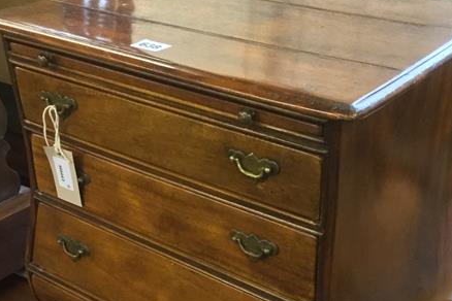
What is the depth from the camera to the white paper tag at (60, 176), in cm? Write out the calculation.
Edge pixels: (61, 149), (77, 207)
Real span parallel to the image plane ≈ 9.3 cm
Span in the image = √((77 − 61)² + (207 − 149)²) = 60 px
Focal length ≈ 650 px
Distance from the camera = focal length × real span / span in the image = 650 × 9.3 / 60 = 100.8 cm
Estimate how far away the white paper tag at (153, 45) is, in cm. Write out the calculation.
Edge pixels: (131, 45), (170, 47)
Real span parallel to the image plane ≈ 5.0 cm
Span in the image = √((170 − 131)² + (47 − 45)²) = 39 px
Distance from the camera = focal length × real span / span in the image = 650 × 5.0 / 39 = 83.3 cm
